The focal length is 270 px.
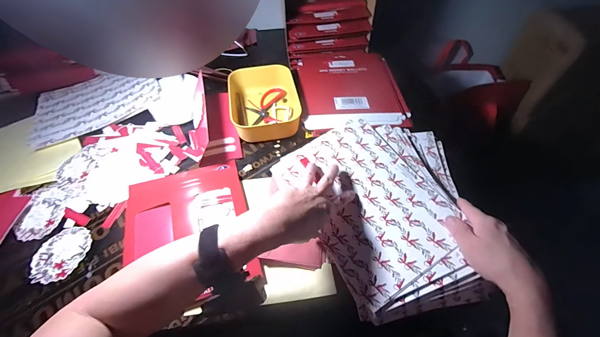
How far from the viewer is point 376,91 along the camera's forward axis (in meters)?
0.593

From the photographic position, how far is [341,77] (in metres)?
0.630

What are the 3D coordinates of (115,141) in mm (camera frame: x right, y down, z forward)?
(-373, -56, 552)

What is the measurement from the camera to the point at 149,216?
43.5 cm

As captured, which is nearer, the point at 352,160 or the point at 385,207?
the point at 385,207

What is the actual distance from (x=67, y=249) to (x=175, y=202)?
0.564 ft

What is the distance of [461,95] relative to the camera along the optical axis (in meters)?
0.979

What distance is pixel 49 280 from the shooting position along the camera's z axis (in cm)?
39.2

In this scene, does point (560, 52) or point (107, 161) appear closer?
point (107, 161)

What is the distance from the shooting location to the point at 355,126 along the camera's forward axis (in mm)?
492

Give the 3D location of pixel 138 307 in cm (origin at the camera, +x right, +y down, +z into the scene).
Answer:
(-15.6, 13.5, 26.4)

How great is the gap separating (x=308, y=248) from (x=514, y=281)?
9.89 inches

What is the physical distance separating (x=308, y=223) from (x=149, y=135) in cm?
42.1

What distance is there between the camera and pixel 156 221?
0.433 metres

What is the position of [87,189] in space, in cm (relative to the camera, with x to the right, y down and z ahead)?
(-37.2, 3.7, 47.7)

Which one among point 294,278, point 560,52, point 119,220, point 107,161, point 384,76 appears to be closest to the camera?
point 294,278

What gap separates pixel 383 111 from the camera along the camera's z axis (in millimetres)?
556

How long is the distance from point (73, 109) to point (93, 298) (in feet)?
1.705

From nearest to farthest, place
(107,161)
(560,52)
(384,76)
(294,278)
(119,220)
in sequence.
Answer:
(294,278) → (119,220) → (107,161) → (384,76) → (560,52)

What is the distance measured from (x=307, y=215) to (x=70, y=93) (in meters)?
0.655

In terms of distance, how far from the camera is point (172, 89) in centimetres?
62.7

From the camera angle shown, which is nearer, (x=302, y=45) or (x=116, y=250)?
(x=116, y=250)

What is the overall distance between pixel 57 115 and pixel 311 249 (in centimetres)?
61.5
